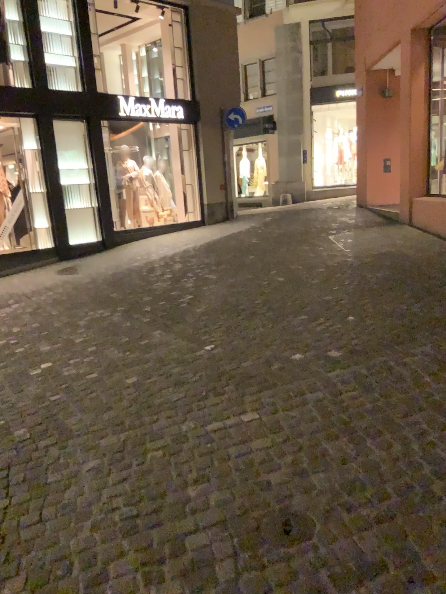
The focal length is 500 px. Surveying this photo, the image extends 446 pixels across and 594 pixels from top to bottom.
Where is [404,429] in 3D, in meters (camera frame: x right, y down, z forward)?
(0.90, 0.69, 2.45)

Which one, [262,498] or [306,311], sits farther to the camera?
[306,311]

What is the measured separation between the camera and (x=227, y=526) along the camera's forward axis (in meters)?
1.97

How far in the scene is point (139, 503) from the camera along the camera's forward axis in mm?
2205

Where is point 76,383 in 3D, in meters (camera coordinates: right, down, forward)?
(-1.11, 0.70, 3.77)

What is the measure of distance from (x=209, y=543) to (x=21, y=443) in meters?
1.58

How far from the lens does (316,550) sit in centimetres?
177

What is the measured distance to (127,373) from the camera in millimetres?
3793

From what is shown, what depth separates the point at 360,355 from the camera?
3420 millimetres

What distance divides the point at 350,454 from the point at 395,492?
1.06ft

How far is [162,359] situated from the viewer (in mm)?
3975

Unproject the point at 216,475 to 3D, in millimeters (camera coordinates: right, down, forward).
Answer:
(-28, 869, 2322)

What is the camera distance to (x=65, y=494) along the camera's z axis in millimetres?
2367

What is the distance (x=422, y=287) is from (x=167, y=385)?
260 cm

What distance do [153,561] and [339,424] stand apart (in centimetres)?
119

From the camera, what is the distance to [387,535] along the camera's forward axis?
70.1 inches

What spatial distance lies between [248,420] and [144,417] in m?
0.67

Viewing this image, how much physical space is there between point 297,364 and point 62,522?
184 centimetres

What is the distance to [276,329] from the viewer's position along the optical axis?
13.7 ft
